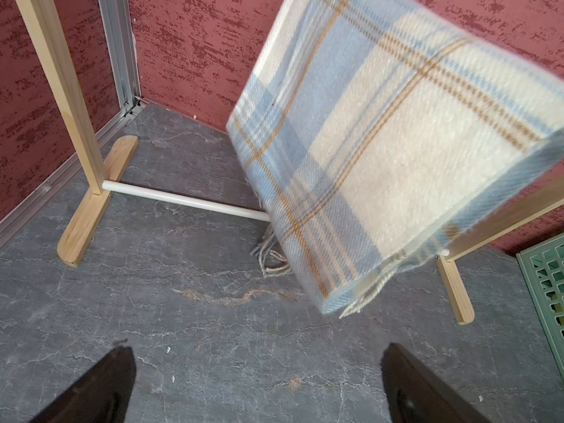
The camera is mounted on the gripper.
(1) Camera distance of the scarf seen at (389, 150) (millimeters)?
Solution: ~180 millimeters
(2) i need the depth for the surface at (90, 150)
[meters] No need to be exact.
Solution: ~0.30 meters
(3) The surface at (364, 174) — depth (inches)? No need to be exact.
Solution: ~8 inches
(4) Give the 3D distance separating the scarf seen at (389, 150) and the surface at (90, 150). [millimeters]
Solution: ~333 millimeters
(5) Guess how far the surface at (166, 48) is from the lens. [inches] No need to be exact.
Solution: ~18 inches
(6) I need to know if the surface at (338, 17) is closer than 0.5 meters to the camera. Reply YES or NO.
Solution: YES
